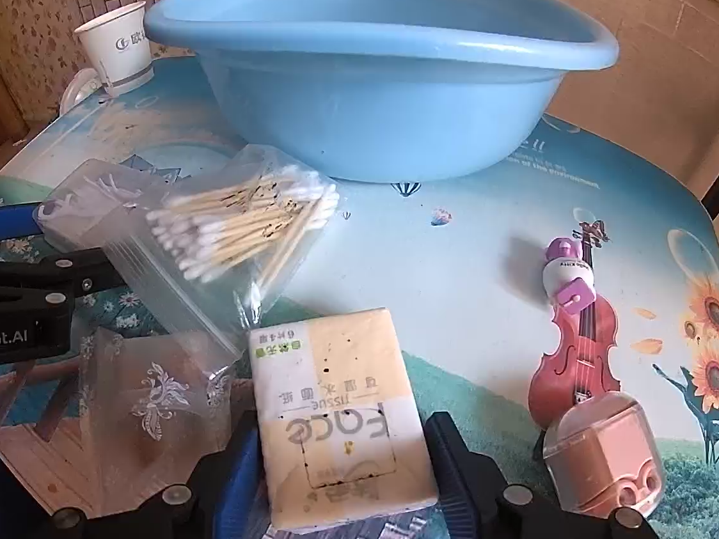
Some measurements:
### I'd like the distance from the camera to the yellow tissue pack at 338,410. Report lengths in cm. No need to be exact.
approximately 11 cm

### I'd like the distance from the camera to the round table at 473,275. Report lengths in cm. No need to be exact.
approximately 16 cm

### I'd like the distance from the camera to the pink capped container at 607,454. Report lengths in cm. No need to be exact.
approximately 9 cm

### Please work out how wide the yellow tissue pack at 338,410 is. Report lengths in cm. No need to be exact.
approximately 4 cm

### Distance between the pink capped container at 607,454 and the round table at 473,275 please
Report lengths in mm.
approximately 94 mm

